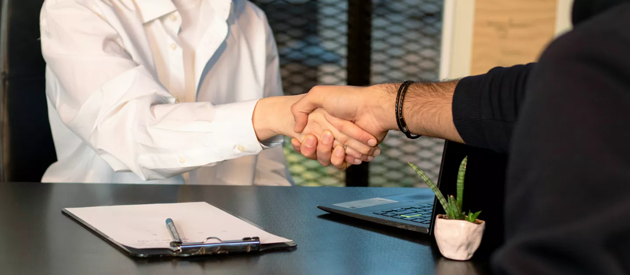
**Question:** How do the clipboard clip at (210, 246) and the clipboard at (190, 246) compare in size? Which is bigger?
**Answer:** In real life, the clipboard.

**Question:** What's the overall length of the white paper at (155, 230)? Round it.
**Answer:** Roughly 33 cm at its longest.

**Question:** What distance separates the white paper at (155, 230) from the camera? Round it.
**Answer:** 124 cm, roughly.

